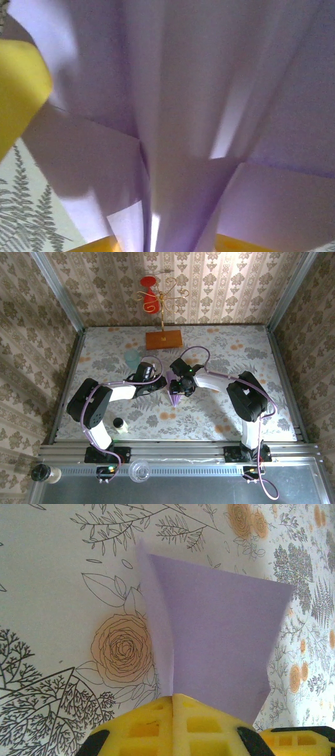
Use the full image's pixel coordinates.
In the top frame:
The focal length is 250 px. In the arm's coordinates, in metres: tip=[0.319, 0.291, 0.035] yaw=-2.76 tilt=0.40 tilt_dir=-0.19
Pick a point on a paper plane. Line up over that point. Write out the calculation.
Paper plane: pixel (179, 127)
Where the gripper would land: (179, 222)
Offset right in the image ≈ 0.001 m
Offset up in the image ≈ 0.043 m
Image right, in the arm's axes = (cos(yaw), sin(yaw)) = (cos(-2.76), sin(-2.76)) = (-0.928, -0.372)
Image up, in the arm's axes = (-sin(yaw), cos(yaw)) = (0.372, -0.928)
Move = offset right · image right + offset up · image up = 0.001 · (-0.928, -0.372) + 0.043 · (0.372, -0.928) = (0.015, -0.040) m
Target = tip + move = (0.319, 0.291) + (0.015, -0.040) = (0.334, 0.251) m
Distance to move = √(0.015² + (-0.040)²) = 0.043 m
Already lined up (within 0.02 m)? 0.043 ≥ 0.02, so no
